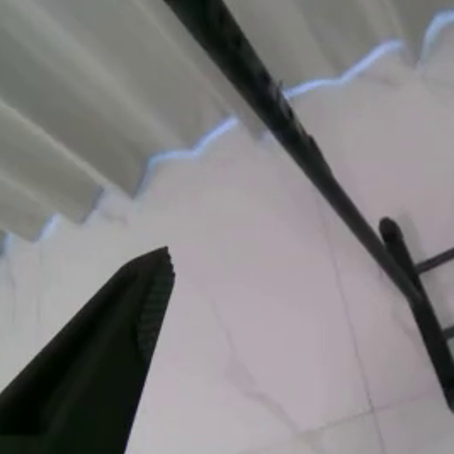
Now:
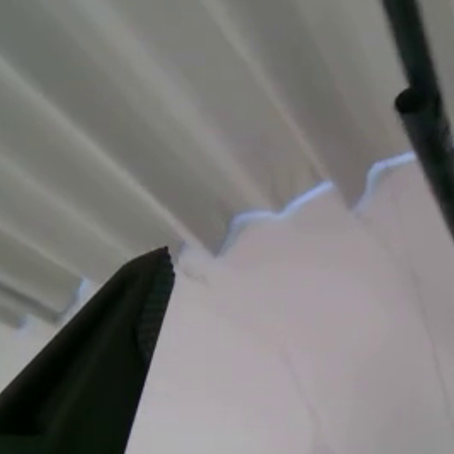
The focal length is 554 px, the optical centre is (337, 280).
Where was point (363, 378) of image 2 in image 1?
[272, 297]
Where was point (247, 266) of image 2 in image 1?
[164, 204]
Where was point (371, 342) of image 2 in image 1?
[279, 263]
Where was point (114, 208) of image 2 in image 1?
[22, 155]
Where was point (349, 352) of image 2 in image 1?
[259, 275]
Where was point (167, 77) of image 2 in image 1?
[50, 15]
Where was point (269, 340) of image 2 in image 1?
[187, 272]
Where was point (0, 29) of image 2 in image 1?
out of view
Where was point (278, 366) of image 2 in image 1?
[195, 295]
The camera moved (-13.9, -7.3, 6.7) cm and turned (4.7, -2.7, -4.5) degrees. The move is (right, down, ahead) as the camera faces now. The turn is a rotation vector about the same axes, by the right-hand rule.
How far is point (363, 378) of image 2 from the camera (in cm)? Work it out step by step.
Same point in image 1: (272, 297)
Lens distortion: small
Without the rotation = (272, 297) rotated by (-4.7, 2.7, 4.5) degrees = (295, 338)
Shift in x = 295 - 363 = -68 px
Pixels from centre = 295 - 337 = -42 px
Depth = (focal length * move right - pixels from centre * move ahead) / shift = (554 * (-13.9) - (-42) * 6.7) / (-68) = (-7700.6 - (-281.4)) / (-68) = -7419.2 / (-68) = 109.1 cm
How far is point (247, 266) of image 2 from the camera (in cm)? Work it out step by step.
Same point in image 1: (164, 204)
Lens distortion: small
Without the rotation = (164, 204) rotated by (-4.7, 2.7, 4.5) degrees = (198, 239)
Shift in x = 198 - 247 = -49 px
Pixels from centre = 198 - 337 = -139 px
Depth = (focal length * move right - pixels from centre * move ahead) / shift = (554 * (-13.9) - (-139) * 6.7) / (-49) = (-7700.6 - (-931.3)) / (-49) = -6769.3 / (-49) = 138.1 cm
